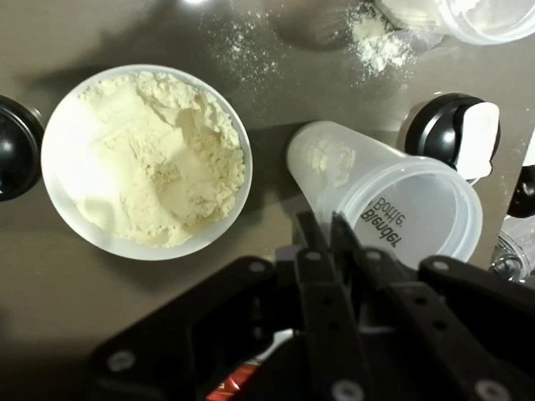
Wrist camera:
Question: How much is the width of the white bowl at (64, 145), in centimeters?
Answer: around 16.3 cm

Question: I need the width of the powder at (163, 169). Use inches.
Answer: around 5.0 in

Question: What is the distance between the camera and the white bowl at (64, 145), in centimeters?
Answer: around 31.4 cm

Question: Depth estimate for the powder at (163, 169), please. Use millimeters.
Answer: around 377 mm

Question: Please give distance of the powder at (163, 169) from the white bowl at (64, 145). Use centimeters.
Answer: around 9.0 cm

